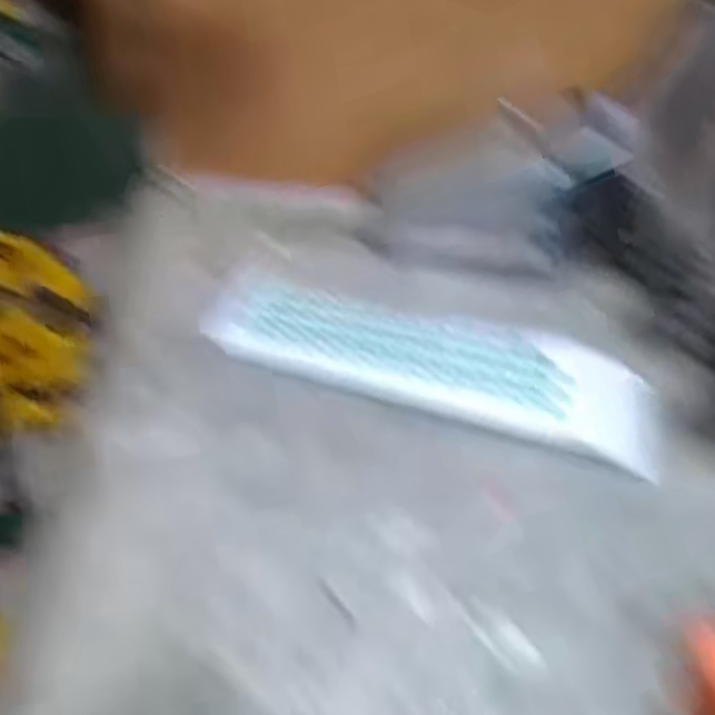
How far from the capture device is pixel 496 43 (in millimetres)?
582

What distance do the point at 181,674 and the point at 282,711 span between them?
38mm

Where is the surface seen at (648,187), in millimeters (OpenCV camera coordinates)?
(158, -93, 469)

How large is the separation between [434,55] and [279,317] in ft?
0.856

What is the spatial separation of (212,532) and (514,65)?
0.408 metres

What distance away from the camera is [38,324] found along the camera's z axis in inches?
53.56

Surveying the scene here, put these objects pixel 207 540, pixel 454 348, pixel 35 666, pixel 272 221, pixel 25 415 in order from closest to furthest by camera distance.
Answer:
pixel 35 666
pixel 207 540
pixel 454 348
pixel 272 221
pixel 25 415

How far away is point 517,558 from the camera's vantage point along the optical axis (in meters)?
0.365

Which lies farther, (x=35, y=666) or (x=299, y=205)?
(x=299, y=205)

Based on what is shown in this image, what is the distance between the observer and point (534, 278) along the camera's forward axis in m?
0.503

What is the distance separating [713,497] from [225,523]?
228 mm

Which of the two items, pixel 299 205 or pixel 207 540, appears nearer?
pixel 207 540

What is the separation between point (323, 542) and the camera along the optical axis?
1.190 feet

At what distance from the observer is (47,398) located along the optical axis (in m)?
1.344

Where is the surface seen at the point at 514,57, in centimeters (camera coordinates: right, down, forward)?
(10.9, -20.8, 59.7)

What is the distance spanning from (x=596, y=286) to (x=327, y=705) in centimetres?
28.7

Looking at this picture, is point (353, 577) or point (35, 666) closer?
point (35, 666)

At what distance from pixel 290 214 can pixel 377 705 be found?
320 millimetres

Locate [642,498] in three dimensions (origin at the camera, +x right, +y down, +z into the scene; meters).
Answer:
(0.133, 0.066, 0.402)

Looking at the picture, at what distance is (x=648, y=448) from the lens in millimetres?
425

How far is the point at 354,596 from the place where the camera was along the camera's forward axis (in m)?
0.347

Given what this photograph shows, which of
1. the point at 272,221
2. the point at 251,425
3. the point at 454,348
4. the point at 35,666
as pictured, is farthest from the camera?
the point at 272,221

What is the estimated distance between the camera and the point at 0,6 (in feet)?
7.342
